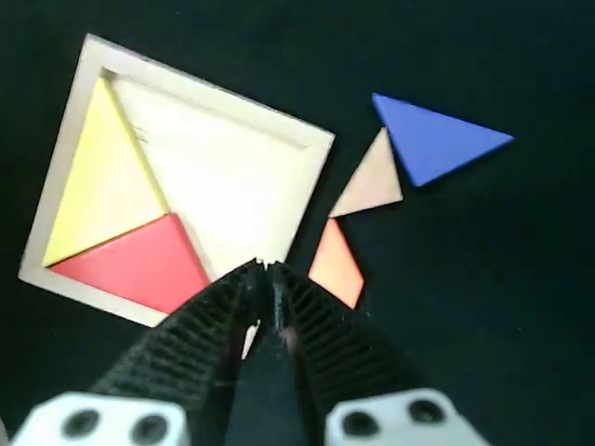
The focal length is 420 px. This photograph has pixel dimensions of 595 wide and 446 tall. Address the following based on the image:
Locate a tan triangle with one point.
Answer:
[375,182]

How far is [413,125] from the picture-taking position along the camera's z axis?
194mm

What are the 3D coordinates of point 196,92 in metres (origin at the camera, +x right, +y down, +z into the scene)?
(-0.045, -0.058, 0.198)

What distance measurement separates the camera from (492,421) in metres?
0.23

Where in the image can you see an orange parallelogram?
(336, 265)

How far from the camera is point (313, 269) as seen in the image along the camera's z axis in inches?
8.23

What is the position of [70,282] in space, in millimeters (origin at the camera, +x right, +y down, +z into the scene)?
(-111, 33, 213)

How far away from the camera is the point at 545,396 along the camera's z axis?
0.23m

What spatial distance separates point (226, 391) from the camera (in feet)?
0.32

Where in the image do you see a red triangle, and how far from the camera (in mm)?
(130, 265), 208 mm

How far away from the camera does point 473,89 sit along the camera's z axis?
0.649ft

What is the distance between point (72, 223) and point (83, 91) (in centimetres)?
6.3

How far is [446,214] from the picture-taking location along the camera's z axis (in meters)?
0.21

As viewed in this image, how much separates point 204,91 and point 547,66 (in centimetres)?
15.9

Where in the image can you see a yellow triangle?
[97, 182]

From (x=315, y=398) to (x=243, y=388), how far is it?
0.16 m

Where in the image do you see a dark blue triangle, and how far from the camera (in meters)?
[436, 139], 0.195 meters

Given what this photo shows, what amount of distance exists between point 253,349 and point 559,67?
20.2 centimetres

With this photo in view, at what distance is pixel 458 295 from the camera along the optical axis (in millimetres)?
214
